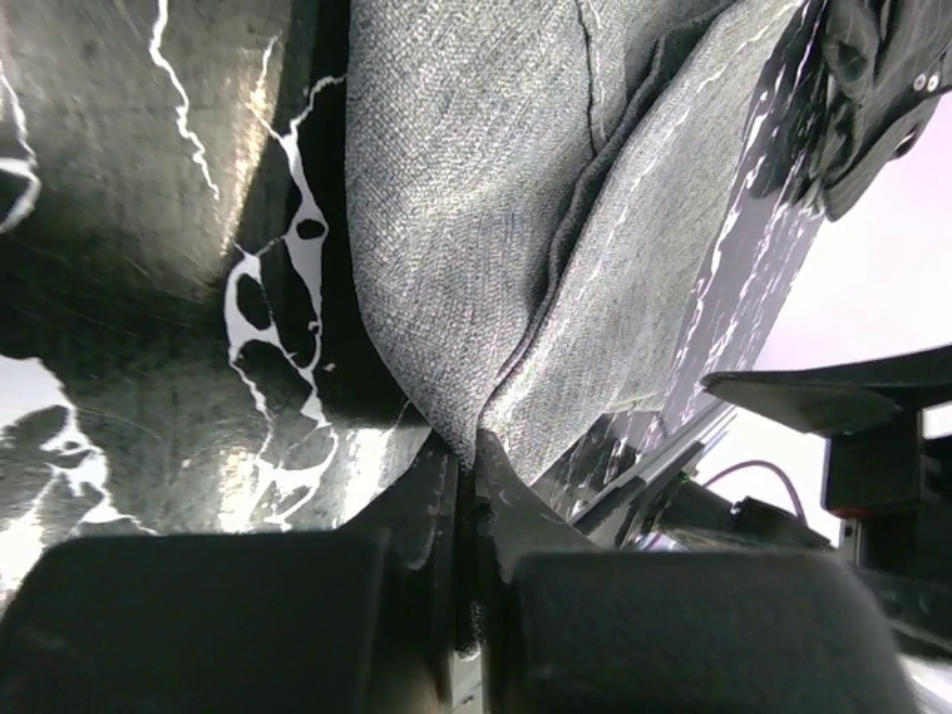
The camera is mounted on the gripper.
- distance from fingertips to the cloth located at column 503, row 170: 0.071 m
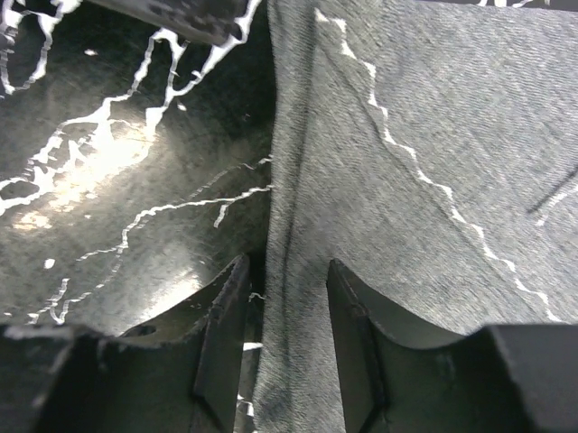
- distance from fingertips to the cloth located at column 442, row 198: 0.073 m
